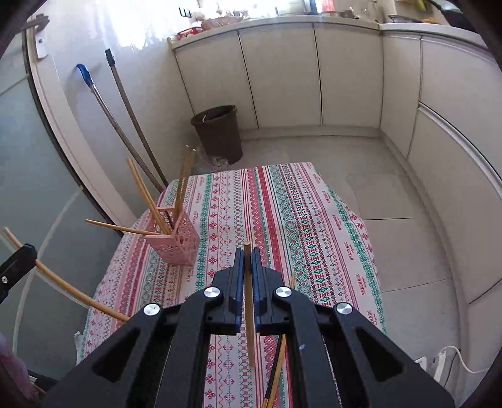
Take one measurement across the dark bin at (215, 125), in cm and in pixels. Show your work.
Actual size: about 21.5 cm
Edges: (199, 138), (239, 133)
Apparent size = sqrt((239 - 199)^2 + (138 - 133)^2) = 40 px
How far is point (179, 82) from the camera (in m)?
0.944
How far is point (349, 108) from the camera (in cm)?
93.8
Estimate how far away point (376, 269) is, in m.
0.290
